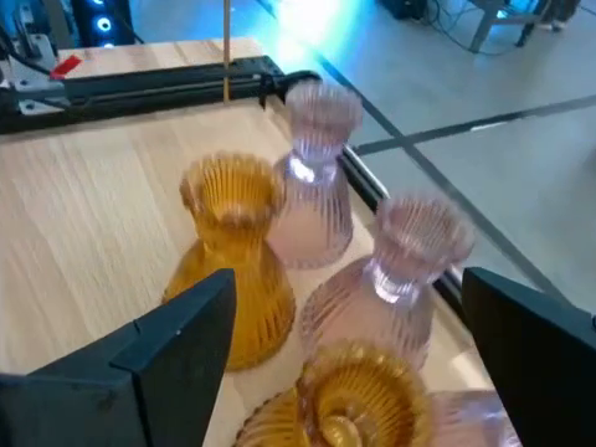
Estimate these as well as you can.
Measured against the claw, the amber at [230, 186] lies left.
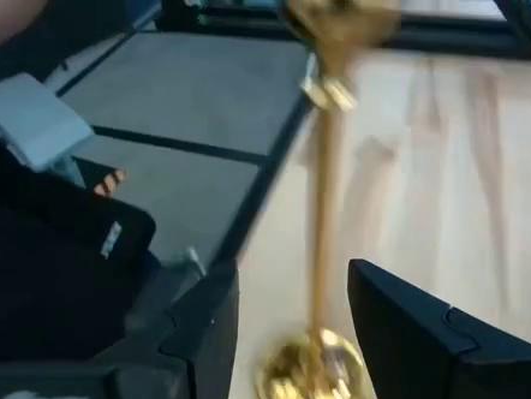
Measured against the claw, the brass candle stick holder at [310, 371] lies right.
